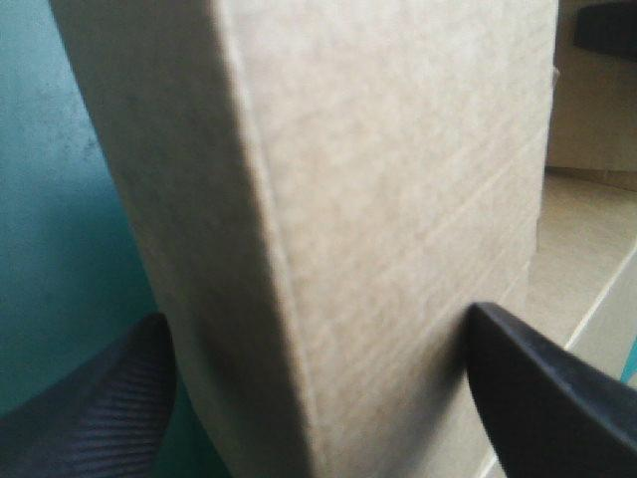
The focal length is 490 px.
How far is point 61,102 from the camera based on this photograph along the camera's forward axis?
11.45 inches

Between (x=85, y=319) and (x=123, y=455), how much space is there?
21.0 cm

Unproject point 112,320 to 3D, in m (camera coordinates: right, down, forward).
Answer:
(-0.116, 0.061, 0.286)

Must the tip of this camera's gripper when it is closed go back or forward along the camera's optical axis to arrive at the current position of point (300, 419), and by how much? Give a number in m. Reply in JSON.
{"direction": "back", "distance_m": 0.038}

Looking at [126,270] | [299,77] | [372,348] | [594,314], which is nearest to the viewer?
[299,77]

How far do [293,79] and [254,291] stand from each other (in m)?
0.03

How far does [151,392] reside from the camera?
10.4 cm

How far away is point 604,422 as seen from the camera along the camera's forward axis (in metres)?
0.07

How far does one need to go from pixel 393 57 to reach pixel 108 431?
0.08 metres

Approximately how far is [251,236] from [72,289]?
0.25 meters

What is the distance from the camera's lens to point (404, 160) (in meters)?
0.08

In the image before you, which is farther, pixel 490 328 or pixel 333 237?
pixel 490 328

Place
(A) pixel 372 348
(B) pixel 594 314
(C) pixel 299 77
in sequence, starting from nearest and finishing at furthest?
(C) pixel 299 77 < (A) pixel 372 348 < (B) pixel 594 314

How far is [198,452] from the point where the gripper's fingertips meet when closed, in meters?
0.22

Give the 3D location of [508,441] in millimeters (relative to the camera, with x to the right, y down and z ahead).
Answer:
(39, 45, 99)

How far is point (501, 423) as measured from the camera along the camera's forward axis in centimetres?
10.2

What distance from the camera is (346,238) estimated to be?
0.08 m

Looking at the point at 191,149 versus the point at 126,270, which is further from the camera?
the point at 126,270

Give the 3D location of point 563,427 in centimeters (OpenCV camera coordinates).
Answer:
(3.9, 3.3, 7.8)

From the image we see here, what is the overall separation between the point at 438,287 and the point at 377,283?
2.3 centimetres

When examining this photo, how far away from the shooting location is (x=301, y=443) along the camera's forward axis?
0.279ft

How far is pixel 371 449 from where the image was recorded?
0.316 feet

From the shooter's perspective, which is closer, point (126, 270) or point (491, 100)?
point (491, 100)

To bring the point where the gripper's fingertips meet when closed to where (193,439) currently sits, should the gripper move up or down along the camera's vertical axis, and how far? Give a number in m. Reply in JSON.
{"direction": "down", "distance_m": 0.103}

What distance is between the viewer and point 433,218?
0.09 m

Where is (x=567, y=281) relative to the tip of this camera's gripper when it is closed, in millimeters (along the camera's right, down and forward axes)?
(102, -4, 84)

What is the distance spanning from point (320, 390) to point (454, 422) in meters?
0.06
